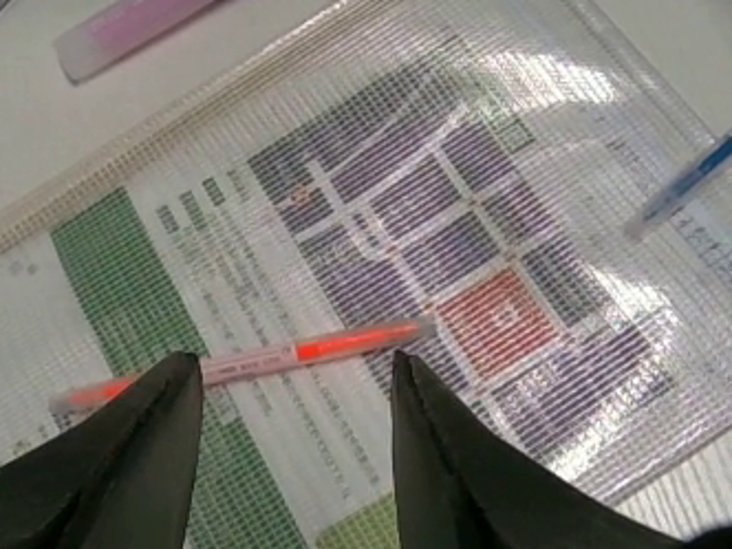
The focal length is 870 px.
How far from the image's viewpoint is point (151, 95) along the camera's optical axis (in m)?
0.387

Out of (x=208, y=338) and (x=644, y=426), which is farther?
(x=208, y=338)

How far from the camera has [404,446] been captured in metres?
0.130

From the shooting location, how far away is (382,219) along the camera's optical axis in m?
0.350

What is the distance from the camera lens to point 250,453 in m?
0.325

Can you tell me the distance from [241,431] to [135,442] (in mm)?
230

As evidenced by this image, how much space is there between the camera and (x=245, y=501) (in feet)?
1.049

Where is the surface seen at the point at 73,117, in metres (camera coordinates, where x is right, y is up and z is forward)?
(-0.134, 0.071, 0.389)

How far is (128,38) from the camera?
0.395 m

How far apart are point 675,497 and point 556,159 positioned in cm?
13.5

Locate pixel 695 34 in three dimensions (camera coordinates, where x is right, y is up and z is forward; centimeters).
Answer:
(13.6, 9.9, 36.1)

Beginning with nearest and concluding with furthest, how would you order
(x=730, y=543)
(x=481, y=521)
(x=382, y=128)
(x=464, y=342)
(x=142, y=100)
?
(x=730, y=543) < (x=481, y=521) < (x=464, y=342) < (x=382, y=128) < (x=142, y=100)

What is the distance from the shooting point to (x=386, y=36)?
1.228ft

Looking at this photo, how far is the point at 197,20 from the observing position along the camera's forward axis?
0.398 m

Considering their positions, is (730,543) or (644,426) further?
(644,426)

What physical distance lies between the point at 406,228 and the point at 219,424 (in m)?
0.107

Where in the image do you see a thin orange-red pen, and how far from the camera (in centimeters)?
(331,345), 32.9 centimeters

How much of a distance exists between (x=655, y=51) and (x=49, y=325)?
0.903 ft
